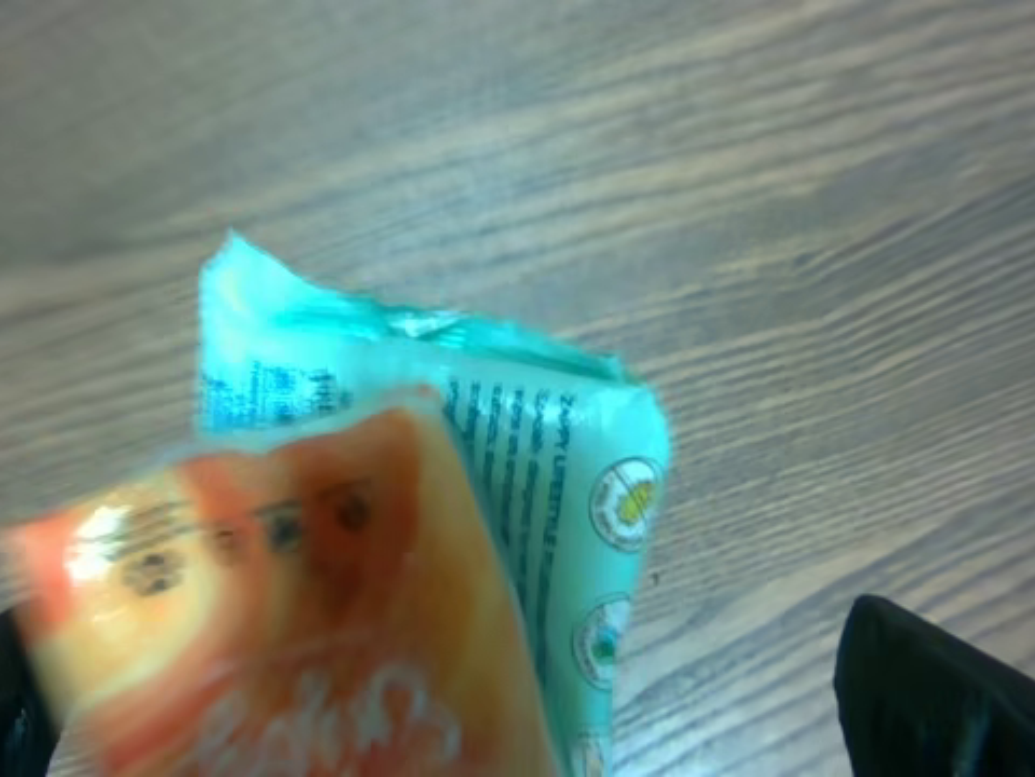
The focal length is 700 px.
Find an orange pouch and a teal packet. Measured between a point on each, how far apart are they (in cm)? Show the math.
Orange pouch: pixel (274, 635), depth ≈ 7.8 cm
Teal packet: pixel (307, 348), depth ≈ 10.2 cm
Difference across the image ≈ 3.3 cm
Depth difference = 10.2 - 7.8 = 2.4 cm
Distance = √(difference across the image² + depth difference²) = √(3.3² + 2.4²) = 4.1 cm
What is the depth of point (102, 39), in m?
0.207
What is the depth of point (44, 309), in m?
0.208
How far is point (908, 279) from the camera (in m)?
0.213
